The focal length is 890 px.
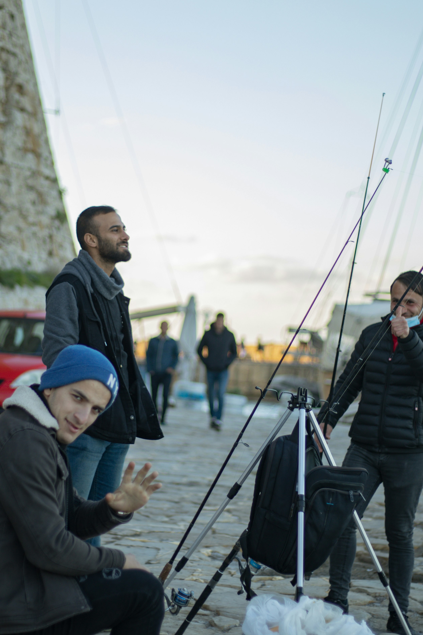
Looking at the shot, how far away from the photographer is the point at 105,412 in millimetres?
3904

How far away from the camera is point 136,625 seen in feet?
9.51

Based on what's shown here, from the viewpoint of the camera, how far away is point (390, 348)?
464 centimetres

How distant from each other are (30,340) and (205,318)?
49.4ft

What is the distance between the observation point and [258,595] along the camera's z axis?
3219 millimetres

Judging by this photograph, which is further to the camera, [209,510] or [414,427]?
[209,510]

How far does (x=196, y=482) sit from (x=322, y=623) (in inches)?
229

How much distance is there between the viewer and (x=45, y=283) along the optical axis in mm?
17311

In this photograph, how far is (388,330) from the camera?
14.9 feet

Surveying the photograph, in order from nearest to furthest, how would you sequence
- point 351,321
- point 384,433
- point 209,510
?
point 384,433
point 209,510
point 351,321

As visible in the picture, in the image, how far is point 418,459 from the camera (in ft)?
15.0

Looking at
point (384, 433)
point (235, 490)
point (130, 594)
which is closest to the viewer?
point (130, 594)

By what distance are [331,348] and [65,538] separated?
25687 mm

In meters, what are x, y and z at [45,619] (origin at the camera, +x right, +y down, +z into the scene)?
(-0.50, 0.90, 2.69)

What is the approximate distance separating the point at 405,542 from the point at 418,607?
50cm

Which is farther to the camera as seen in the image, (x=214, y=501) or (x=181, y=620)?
(x=214, y=501)

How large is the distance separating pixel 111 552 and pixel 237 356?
11.3 meters

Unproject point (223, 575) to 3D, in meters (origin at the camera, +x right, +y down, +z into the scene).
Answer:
(0.07, 1.52, 5.38)

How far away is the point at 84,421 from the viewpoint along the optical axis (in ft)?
9.41

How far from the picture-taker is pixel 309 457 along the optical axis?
3.81m

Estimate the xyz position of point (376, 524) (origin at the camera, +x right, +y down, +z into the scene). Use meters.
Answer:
(1.27, 1.60, 7.07)

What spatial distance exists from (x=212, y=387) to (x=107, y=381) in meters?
11.5

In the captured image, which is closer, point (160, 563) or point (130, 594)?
point (130, 594)
